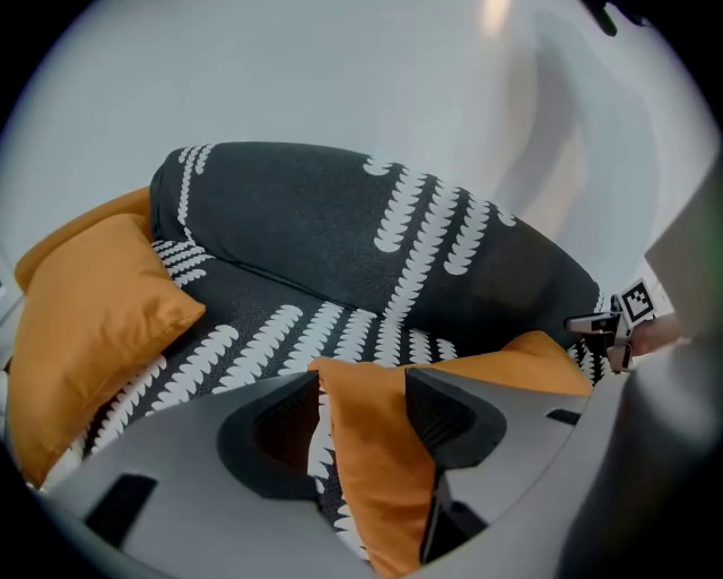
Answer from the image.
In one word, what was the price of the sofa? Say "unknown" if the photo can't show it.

Unknown

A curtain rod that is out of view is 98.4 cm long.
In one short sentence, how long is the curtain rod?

The curtain rod is 98.4 cm long.

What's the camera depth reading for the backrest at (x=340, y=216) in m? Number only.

0.291

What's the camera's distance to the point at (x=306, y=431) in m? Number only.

0.073

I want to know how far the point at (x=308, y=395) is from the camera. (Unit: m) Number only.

0.077

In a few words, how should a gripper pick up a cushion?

Gently pinch an edge or corner

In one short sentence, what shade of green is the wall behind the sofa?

The wall isn't green; it is a pale whitish grey.

